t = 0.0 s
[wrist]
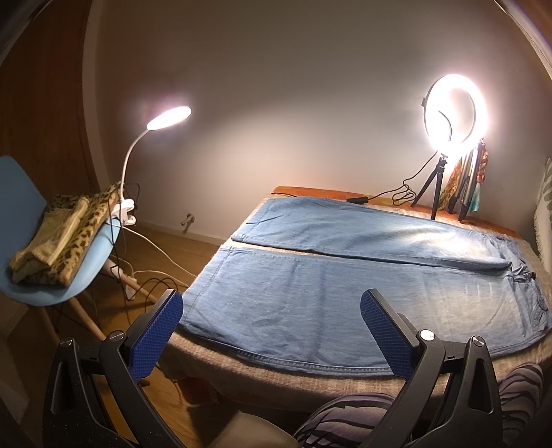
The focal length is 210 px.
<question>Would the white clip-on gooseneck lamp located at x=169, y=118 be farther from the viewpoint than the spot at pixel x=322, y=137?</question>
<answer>No</answer>
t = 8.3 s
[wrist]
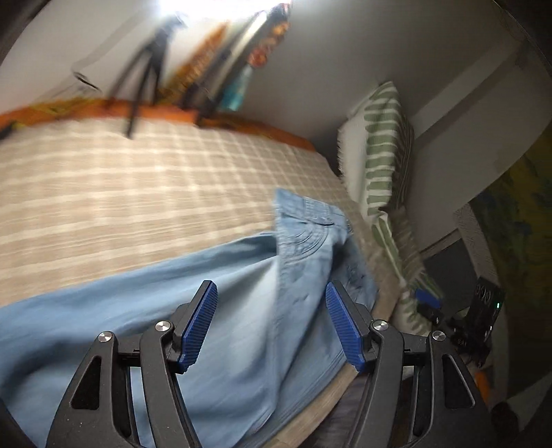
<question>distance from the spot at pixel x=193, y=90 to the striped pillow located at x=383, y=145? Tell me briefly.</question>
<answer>Around 0.609 m.</answer>
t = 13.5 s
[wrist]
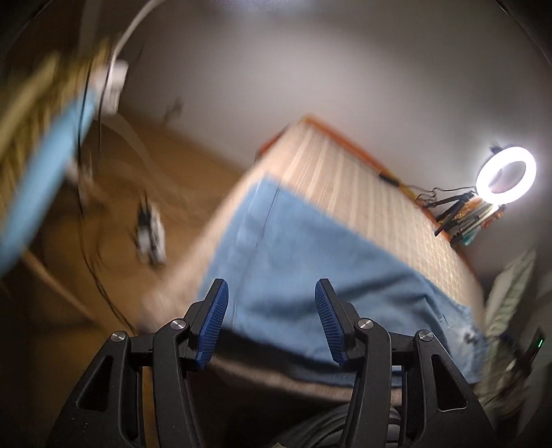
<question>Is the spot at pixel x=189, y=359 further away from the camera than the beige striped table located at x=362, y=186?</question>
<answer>No</answer>
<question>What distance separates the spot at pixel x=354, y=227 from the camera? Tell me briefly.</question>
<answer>Depth: 0.356 m.</answer>
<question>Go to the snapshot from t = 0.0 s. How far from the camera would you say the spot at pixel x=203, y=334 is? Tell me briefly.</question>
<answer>Close to 0.263 m.</answer>
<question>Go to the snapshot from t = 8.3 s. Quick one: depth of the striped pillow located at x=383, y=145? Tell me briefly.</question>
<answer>It's roughly 0.618 m from the lens.</answer>
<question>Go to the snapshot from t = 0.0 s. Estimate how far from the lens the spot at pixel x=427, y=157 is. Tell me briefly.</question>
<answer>Depth: 0.530 m.</answer>
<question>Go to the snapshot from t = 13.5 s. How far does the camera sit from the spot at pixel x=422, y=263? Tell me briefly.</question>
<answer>0.410 m, roughly.</answer>
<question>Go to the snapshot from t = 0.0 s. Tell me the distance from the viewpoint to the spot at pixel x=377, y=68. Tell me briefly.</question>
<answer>Depth: 0.440 m.</answer>
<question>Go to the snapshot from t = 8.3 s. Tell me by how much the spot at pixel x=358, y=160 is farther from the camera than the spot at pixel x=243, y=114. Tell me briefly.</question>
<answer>0.163 m behind.</answer>
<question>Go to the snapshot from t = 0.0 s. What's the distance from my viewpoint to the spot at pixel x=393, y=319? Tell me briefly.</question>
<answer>The spot at pixel x=393, y=319 sits about 0.073 m away.</answer>
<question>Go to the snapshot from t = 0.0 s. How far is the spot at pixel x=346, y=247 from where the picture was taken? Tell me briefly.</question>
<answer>0.420 m.</answer>
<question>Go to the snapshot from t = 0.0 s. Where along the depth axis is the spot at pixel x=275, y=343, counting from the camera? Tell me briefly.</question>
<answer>Roughly 0.255 m from the viewpoint.</answer>
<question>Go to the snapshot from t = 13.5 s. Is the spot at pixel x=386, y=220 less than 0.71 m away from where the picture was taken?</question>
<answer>Yes</answer>
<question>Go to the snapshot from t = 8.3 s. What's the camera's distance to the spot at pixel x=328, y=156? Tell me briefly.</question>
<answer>That's 0.803 m.</answer>
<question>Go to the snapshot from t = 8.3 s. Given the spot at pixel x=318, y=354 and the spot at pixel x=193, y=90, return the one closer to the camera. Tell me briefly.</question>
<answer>The spot at pixel x=318, y=354 is nearer.</answer>
